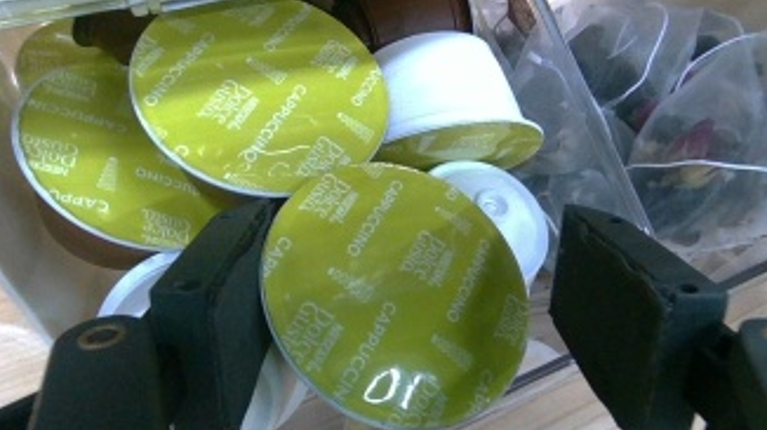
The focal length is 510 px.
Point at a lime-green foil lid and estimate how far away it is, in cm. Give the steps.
Location: (396, 299)
Edges: (304, 188), (485, 405)
Size in the image = √((485 − 304)² + (405 − 188)²) = 283 px
Real size ≈ 4.7 cm
Distance from the camera = focal length × real size ÷ size in the image = 510 × 4.7 ÷ 283 = 8.5 cm
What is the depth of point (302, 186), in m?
0.087
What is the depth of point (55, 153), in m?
0.104
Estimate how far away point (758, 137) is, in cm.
13.2
